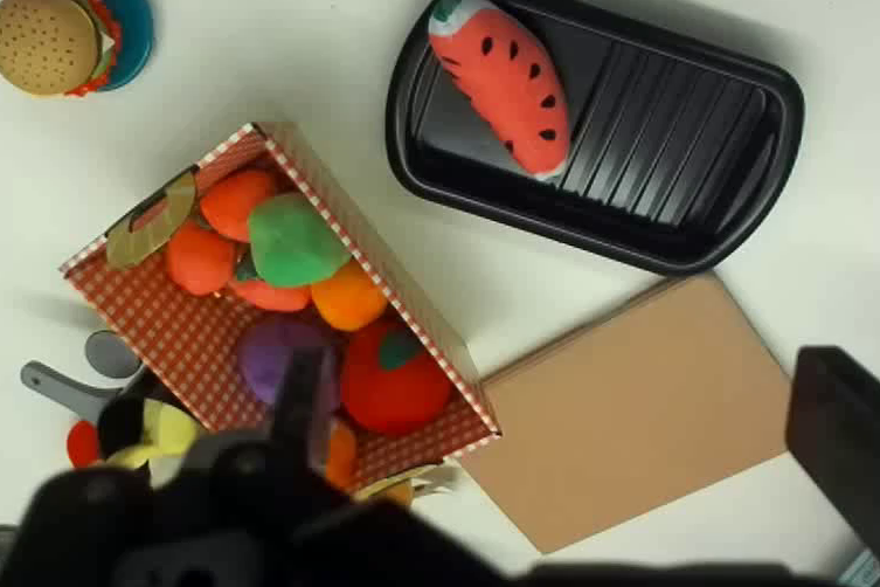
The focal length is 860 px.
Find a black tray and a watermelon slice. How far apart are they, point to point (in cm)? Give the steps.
Black tray: pixel (685, 114), depth ~ 55.1 cm
Watermelon slice: pixel (493, 55), depth ~ 49.6 cm
Difference in the image plane ~ 13.2 cm
Depth difference = 55.1 - 49.6 = 5.5 cm
Straight-line distance = sqrt(difference in the image plane**2 + depth difference**2) = sqrt(13.2**2 + 5.5**2) = 14.3 cm
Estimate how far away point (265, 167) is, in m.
0.60
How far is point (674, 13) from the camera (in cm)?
52.9
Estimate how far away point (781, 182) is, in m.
0.54
